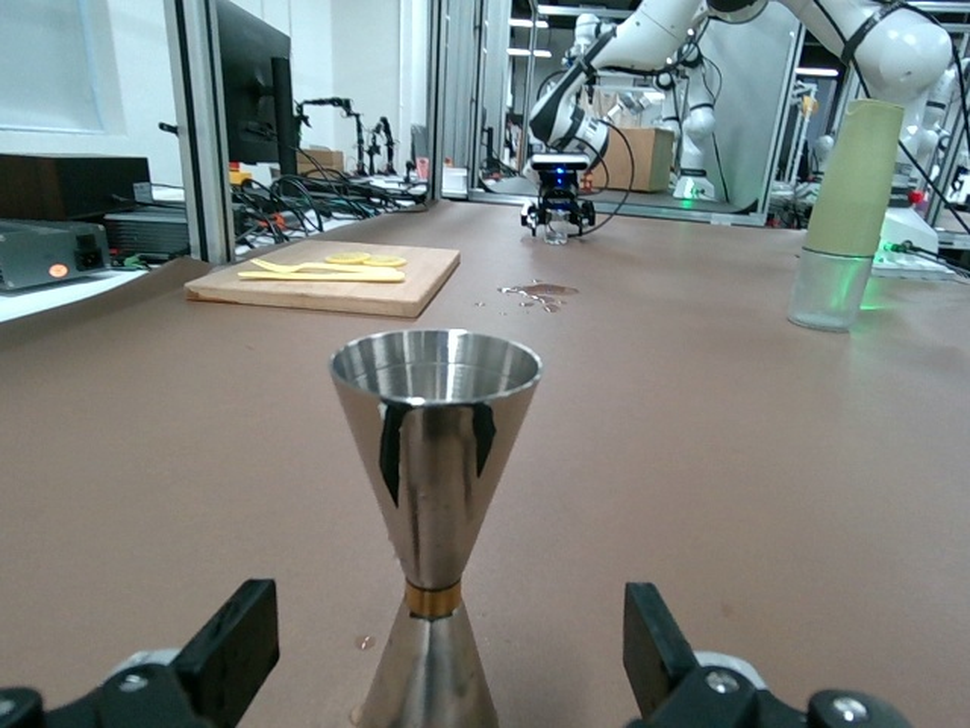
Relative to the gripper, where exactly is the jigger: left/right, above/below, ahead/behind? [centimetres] Right 0.5 centimeters / up 5.6 centimeters / back 4.8 centimeters
